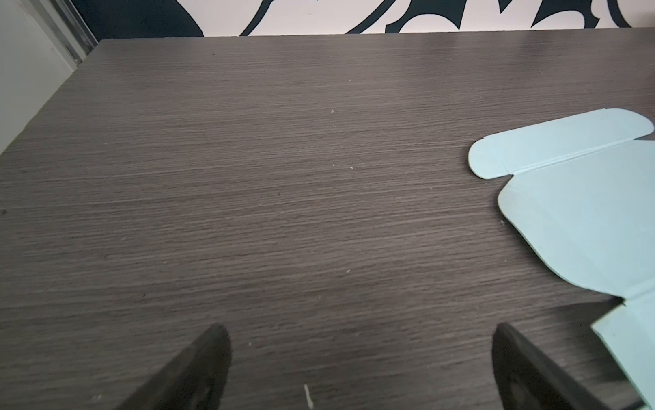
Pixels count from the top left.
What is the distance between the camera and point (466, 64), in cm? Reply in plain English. The camera is separated from point (466, 64) by 30.8 cm.
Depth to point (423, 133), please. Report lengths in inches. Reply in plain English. From where the picture was taken, point (423, 133) is about 9.6 in away.
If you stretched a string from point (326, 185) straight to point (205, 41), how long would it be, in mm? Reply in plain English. The actual distance between point (326, 185) and point (205, 41) is close to 280 mm.
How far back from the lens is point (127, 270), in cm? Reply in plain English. From the lens, point (127, 270) is about 18.9 cm away.
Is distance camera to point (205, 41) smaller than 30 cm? no
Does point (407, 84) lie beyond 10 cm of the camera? yes
